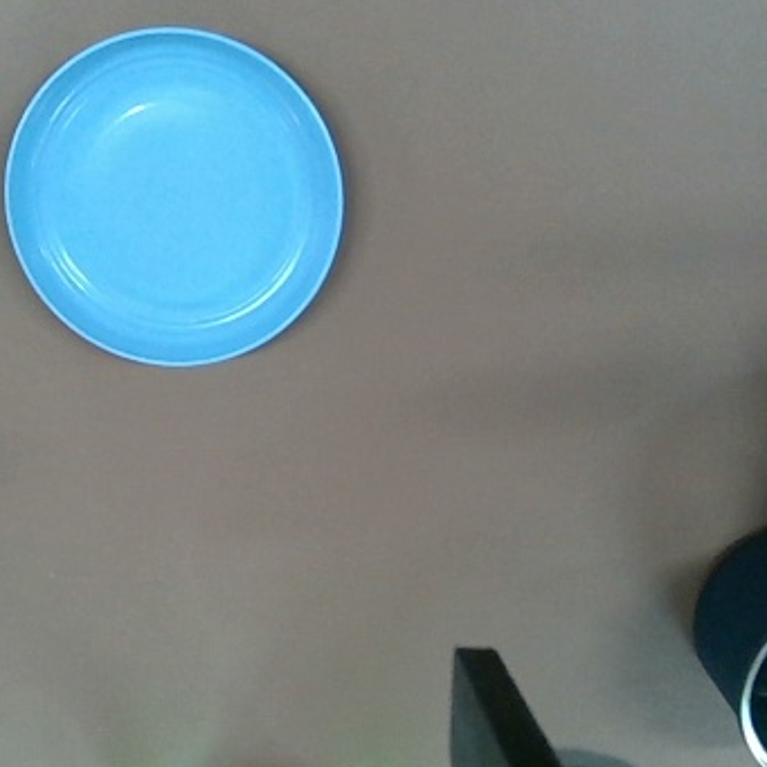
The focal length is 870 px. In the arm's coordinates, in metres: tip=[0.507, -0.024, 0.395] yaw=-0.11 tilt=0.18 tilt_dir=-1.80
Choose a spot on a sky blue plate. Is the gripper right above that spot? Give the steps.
Sky blue plate: pixel (172, 199)
Where the gripper would land: (251, 263)
Offset right in the image ≈ -0.047 m
Offset up in the image ≈ 0.039 m
Image right, in the arm's axes = (cos(yaw), sin(yaw)) = (cos(-0.11), sin(-0.11)) = (0.994, -0.110)
Image up, in the arm's axes = (-sin(yaw), cos(yaw)) = (0.110, 0.994)
Move = offset right × image right + offset up × image up = -0.047 × (0.994, -0.110) + 0.039 × (0.110, 0.994) = (-0.042, 0.044) m
Goal = tip + move = (0.507, -0.024) + (-0.042, 0.044) = (0.465, 0.020) m
Distance to move = √((-0.042)² + 0.044²) = 0.061 m
Lined up (within 0.02 m)? 0.061 ≥ 0.02, so no
